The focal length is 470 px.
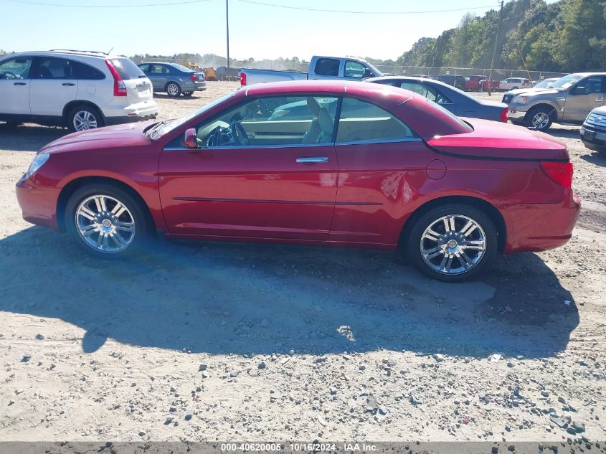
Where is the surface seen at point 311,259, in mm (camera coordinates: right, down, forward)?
(86, 321, 4641)

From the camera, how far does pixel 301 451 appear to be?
8.09 ft

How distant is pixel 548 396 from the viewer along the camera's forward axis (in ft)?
9.51

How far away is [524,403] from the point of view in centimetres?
284

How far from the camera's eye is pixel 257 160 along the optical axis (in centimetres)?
410

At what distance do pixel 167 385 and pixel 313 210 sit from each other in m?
1.91

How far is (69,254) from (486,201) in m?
3.96

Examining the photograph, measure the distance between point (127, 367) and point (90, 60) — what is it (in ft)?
28.1

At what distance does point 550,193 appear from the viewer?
157 inches

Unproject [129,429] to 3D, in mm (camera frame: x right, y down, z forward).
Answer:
(-962, 1121, 2586)

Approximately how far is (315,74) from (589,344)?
12.4 metres

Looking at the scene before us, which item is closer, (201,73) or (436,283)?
(436,283)

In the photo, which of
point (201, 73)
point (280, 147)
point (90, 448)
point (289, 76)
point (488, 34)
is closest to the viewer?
point (90, 448)

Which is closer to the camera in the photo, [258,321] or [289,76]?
[258,321]

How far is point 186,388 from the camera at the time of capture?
291cm

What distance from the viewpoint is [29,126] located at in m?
12.0

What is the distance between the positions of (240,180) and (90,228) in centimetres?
157

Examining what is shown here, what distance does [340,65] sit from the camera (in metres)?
14.4

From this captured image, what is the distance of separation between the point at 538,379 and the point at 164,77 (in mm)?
21576

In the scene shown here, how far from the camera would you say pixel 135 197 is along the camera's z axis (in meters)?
4.36

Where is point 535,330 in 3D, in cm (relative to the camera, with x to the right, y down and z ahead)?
(179, 80, 359)

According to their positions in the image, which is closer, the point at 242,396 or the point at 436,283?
the point at 242,396

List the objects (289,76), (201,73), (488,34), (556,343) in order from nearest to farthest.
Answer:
(556,343)
(289,76)
(201,73)
(488,34)
